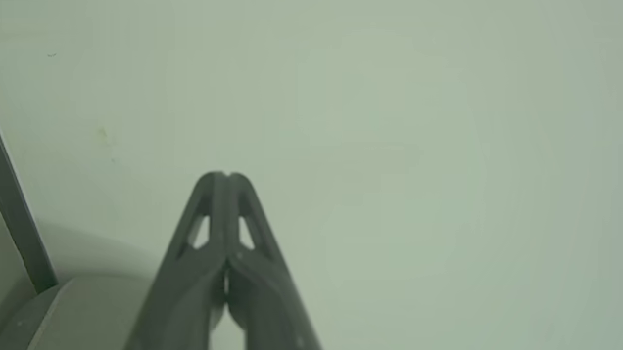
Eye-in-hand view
Q: Check whether the distance from the camera to the spot at (x=262, y=158) exceeds 500 millimetres.
A: Yes
Q: camera to the spot at (x=3, y=198) distance pls
Report lengths in millimeters. Number only.
A: 683
Q: How far into the scene is the spot at (x=143, y=50), counting from the camera in millimeters? Number only.
A: 586
Q: depth of the spot at (x=292, y=77)
Report lengths in millimeters. Number only.
A: 625
Q: The spot at (x=614, y=91) — depth in millimeters? Number only.
A: 656
Q: What depth does the camera see the spot at (x=591, y=133) at in millimeters? Number only.
A: 687
Q: How far is the spot at (x=596, y=263) from where the picture was taken in millimeters? Number only.
A: 802
Q: Can you measure the spot at (x=3, y=198) to the spot at (x=292, y=77) in millimeters? Number only.
A: 494
